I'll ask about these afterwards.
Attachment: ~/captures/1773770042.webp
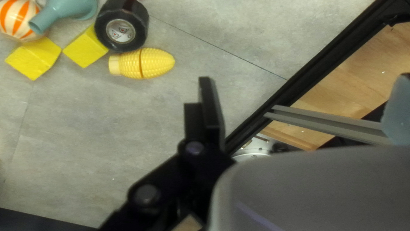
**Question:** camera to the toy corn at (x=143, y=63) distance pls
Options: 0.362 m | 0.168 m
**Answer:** 0.362 m

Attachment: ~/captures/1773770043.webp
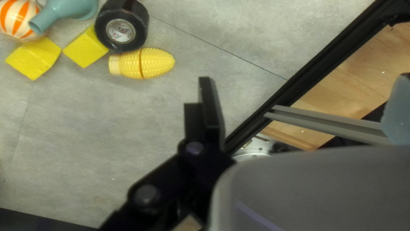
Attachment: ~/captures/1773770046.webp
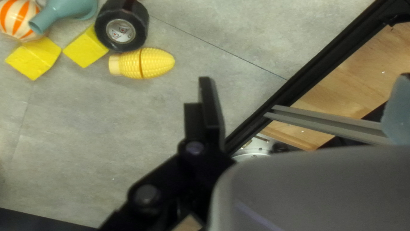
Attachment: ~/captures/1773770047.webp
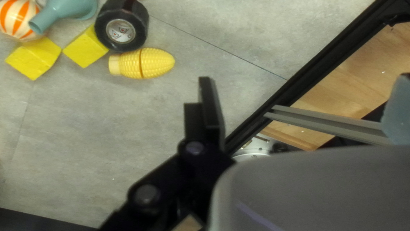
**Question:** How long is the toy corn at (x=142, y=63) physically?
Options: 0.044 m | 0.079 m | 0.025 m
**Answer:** 0.079 m

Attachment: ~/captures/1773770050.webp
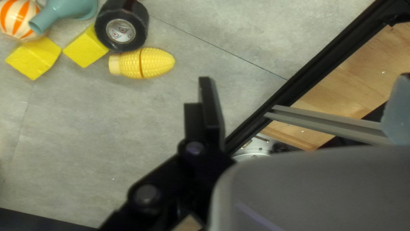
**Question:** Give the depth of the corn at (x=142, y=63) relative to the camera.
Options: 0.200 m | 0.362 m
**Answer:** 0.362 m

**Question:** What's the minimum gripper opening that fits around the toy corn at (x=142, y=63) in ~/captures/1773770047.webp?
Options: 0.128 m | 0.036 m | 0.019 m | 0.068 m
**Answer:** 0.036 m

